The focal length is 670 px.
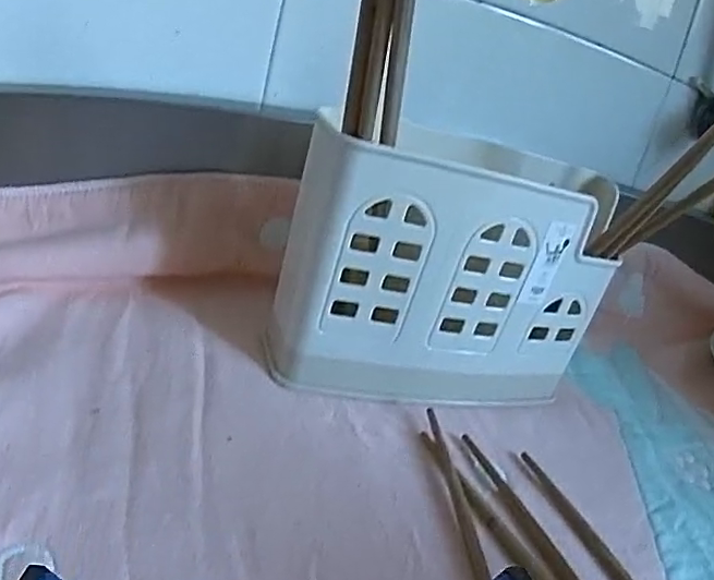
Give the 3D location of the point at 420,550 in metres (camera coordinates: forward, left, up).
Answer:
(0.284, -0.030, -0.115)

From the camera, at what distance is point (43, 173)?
392 millimetres

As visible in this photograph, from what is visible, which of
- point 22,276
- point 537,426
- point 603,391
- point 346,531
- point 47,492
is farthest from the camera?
point 603,391

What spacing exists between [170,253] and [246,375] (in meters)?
0.103

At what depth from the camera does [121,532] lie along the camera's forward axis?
245 millimetres

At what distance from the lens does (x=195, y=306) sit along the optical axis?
40.8cm

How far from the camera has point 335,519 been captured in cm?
28.7

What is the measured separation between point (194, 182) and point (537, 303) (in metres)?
0.222

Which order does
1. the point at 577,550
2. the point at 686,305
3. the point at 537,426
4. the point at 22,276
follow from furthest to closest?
1. the point at 686,305
2. the point at 537,426
3. the point at 22,276
4. the point at 577,550

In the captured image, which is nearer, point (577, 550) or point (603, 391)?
point (577, 550)

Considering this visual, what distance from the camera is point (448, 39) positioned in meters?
0.455

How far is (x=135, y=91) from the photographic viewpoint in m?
0.408

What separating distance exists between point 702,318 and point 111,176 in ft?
1.705

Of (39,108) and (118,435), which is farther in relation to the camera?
(39,108)

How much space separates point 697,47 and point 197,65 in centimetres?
41.2

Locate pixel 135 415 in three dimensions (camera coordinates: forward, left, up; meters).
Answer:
(0.307, 0.106, -0.059)

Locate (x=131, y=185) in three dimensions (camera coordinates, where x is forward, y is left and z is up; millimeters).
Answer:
(404, 139, 69)

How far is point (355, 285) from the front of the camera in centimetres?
34.2

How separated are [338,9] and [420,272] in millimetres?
200

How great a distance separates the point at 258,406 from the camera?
342 millimetres

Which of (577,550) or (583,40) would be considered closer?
(577,550)

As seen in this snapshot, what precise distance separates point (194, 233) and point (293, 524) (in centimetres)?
21.0

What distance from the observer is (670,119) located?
0.537m
